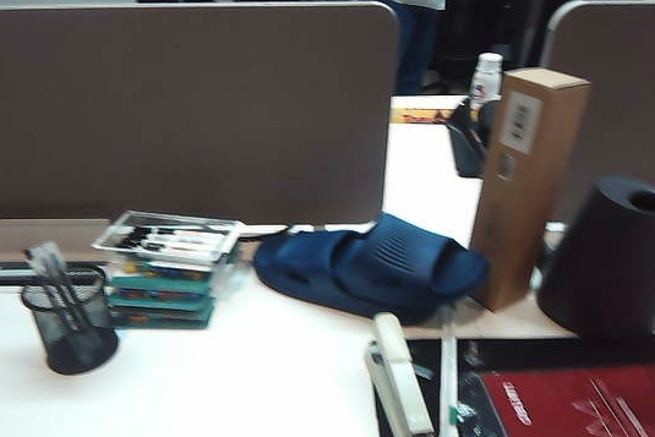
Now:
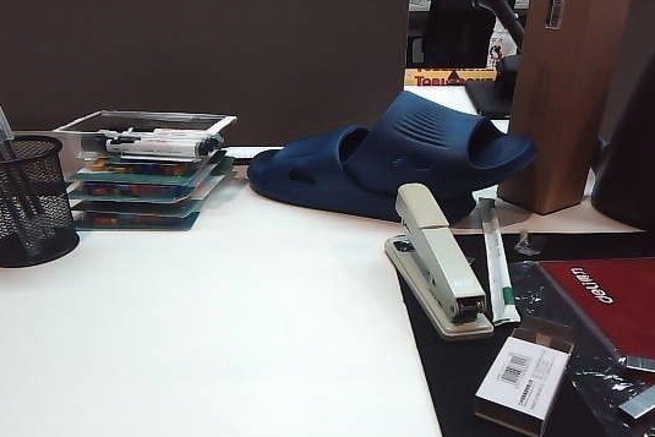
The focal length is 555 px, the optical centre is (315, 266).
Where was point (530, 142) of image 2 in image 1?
[483, 263]
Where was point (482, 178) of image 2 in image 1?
[443, 297]
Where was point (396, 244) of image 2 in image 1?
[373, 355]
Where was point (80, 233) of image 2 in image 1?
[118, 332]
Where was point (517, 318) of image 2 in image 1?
out of view
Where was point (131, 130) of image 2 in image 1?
[156, 232]
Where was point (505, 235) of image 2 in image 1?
[459, 341]
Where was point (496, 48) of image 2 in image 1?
[479, 87]
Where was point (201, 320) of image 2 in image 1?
[223, 434]
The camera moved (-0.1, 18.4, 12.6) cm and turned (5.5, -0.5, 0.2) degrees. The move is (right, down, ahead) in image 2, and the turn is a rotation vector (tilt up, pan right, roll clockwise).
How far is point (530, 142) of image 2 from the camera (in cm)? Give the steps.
Match in image 1: (483, 263)
Lens distortion: small
With the camera's turn undone = (483, 263) rotated by (-5.5, 0.5, -0.2) degrees = (489, 316)
Shift in y = 316 - 142 = 174 px
Pixels from centre = 316 - 266 = 50 px
Depth = (focal length * move down - pixels from centre * move ahead) / shift = (555 * 18.4 - 50 * 12.6) / 174 = (10212 - 630) / 174 = 9582 / 174 = 55.1 cm
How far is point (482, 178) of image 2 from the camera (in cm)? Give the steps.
Match in image 1: (443, 297)
Lens distortion: small
With the camera's turn undone = (443, 297) rotated by (-5.5, 0.5, -0.2) degrees = (450, 351)
Shift in y = 351 - 178 = 173 px
Pixels from centre = 351 - 266 = 85 px
Depth = (focal length * move down - pixels from centre * move ahead) / shift = (555 * 18.4 - 85 * 12.6) / 173 = (10212 - 1071) / 173 = 9141 / 173 = 52.8 cm
